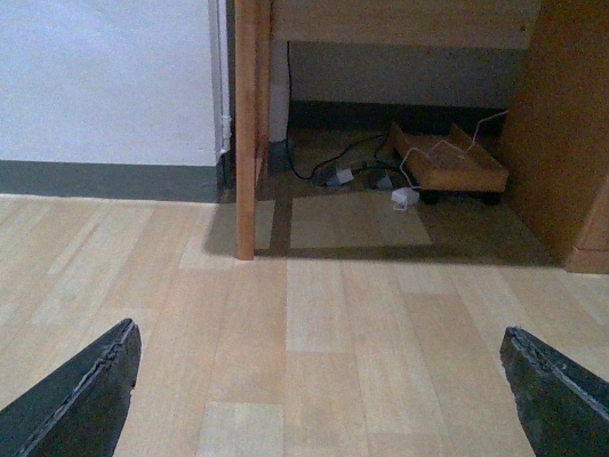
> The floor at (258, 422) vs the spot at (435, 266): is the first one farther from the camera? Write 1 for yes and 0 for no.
0
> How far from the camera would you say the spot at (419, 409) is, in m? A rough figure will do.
0.71 metres
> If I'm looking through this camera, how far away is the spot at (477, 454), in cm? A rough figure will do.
64 centimetres
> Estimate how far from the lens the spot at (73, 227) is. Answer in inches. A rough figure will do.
45 inches
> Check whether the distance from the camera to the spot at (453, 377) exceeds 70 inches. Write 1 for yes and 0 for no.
0
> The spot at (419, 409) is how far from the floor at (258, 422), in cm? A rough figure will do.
25 centimetres
